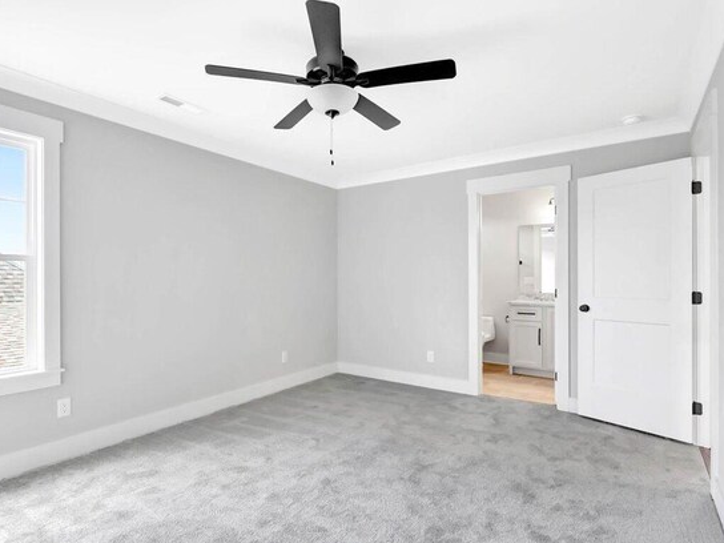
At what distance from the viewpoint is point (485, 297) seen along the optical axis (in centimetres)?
650

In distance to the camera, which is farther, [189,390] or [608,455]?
[189,390]

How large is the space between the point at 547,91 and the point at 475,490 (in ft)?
8.39

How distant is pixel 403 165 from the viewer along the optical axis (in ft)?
15.8

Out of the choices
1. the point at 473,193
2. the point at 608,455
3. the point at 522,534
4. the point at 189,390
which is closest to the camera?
the point at 522,534

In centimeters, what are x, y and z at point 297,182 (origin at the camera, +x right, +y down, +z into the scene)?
(-74, -100, 490)

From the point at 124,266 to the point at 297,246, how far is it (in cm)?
200

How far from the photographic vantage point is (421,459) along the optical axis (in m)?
2.90

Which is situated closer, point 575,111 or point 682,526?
point 682,526

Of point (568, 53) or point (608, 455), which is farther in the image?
point (608, 455)

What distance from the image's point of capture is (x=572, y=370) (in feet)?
12.9

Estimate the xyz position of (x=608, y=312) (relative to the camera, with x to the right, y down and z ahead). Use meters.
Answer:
(2.02, 0.33, 3.63)

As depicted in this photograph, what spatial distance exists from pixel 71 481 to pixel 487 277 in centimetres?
549

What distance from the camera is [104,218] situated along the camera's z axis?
10.1ft

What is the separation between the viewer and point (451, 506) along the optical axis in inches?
91.0

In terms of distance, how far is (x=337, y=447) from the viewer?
3.09m

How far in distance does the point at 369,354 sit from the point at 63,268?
335 cm

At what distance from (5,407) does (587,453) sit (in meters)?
3.75

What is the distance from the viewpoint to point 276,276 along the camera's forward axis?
4.58 metres

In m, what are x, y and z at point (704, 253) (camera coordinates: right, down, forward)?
(2.40, -0.13, 3.13)

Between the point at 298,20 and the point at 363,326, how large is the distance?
3709mm

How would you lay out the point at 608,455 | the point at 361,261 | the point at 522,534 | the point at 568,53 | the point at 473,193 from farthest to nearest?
1. the point at 361,261
2. the point at 473,193
3. the point at 608,455
4. the point at 568,53
5. the point at 522,534

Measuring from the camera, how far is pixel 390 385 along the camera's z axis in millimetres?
4871
